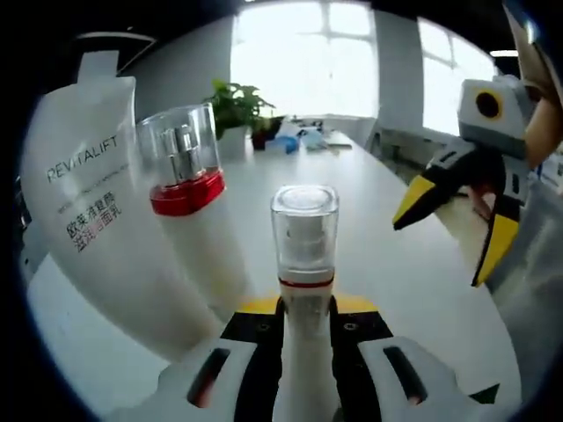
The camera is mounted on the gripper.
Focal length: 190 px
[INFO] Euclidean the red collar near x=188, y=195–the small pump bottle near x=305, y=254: 2.4 inches
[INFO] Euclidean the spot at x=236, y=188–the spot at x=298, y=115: 73.2 inches
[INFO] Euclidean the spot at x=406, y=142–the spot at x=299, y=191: 82.6 inches
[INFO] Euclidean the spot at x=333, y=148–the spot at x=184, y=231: 32.2 inches
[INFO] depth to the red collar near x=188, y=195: 3.0 inches
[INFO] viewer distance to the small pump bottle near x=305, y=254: 3.1 inches
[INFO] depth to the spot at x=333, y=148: 31.5 inches
